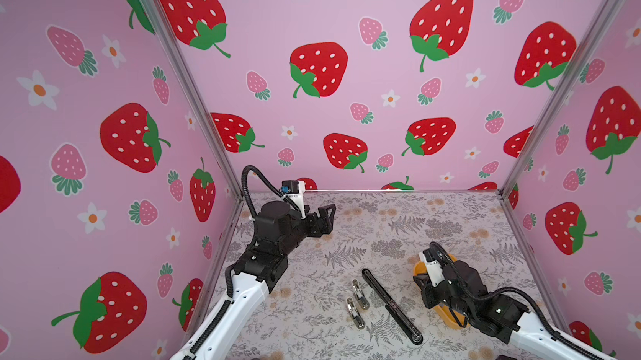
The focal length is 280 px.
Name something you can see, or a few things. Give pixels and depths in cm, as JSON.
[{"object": "black stapler", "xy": [395, 313], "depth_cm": 87.3}]
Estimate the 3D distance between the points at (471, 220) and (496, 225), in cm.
9.6
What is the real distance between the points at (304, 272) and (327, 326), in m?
0.212
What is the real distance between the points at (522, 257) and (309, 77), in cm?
98.1
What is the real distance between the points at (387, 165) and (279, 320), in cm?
72.3
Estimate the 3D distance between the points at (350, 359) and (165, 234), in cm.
64.9
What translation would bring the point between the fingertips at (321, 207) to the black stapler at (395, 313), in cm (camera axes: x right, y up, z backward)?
21.7, -32.6, -11.6
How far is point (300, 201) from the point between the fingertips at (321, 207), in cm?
10.6
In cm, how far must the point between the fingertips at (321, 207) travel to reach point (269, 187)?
17.7
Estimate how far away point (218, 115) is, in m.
0.984
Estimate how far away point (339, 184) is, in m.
1.244
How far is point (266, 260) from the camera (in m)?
0.543
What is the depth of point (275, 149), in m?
1.109
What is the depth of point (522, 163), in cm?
113.4
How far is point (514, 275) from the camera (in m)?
0.986
